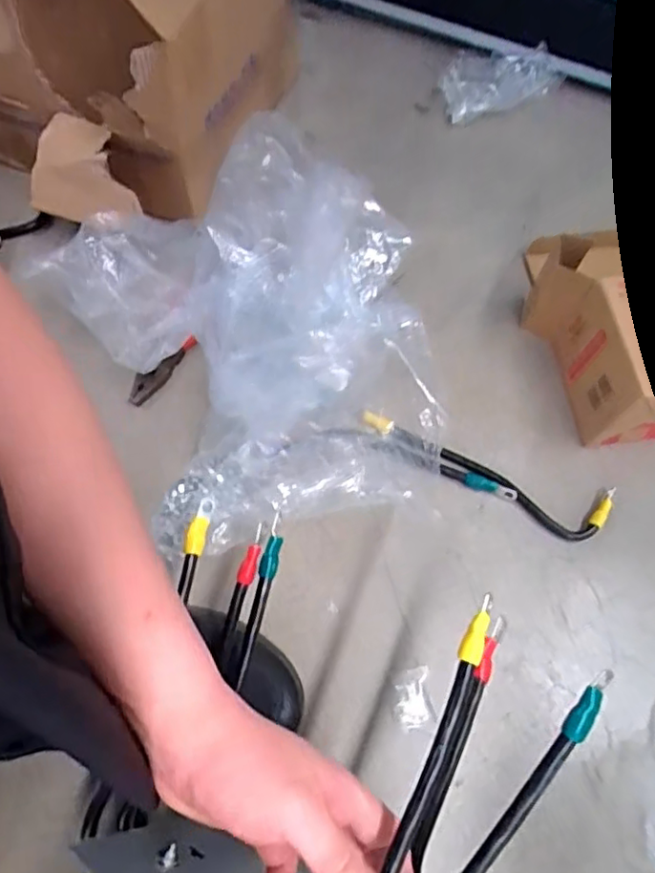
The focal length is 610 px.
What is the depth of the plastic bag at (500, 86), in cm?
75.5
